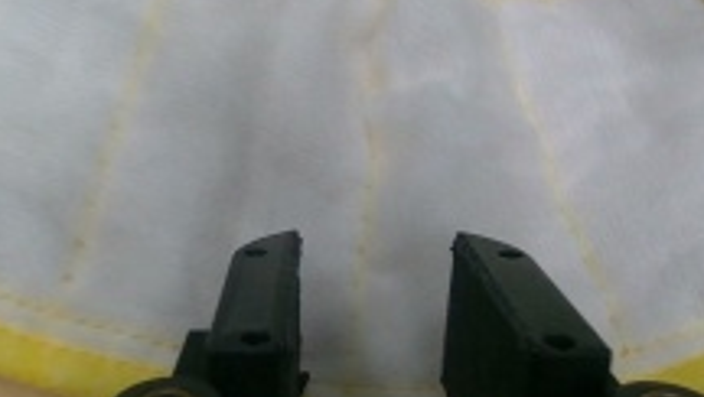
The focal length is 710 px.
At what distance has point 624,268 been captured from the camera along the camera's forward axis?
0.370 feet

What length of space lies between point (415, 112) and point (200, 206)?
4.3 centimetres

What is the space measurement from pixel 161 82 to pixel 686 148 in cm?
9.4

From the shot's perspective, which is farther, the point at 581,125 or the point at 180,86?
the point at 581,125

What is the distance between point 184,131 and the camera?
0.352 feet

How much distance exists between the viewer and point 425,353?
9.6cm

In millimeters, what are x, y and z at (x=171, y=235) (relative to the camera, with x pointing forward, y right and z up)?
(97, -25, -5)

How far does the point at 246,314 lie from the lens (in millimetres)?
78

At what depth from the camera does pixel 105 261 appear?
0.093 metres

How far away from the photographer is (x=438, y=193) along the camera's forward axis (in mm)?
112

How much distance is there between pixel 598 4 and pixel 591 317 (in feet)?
0.272

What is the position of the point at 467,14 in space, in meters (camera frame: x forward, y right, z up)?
(0.147, 0.023, 0.036)

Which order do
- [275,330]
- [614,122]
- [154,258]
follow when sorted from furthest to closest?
[614,122]
[154,258]
[275,330]

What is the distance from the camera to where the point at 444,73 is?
0.133m

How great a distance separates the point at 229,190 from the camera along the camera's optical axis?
0.341 feet

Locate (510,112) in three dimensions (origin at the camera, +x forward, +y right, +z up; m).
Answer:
(0.131, 0.028, 0.015)

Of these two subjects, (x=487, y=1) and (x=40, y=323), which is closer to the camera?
(x=40, y=323)

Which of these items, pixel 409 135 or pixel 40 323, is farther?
pixel 409 135

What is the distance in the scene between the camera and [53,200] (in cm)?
9.4

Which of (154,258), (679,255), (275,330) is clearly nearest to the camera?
(275,330)

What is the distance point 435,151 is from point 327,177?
1.9 cm

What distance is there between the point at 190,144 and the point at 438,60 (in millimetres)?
52
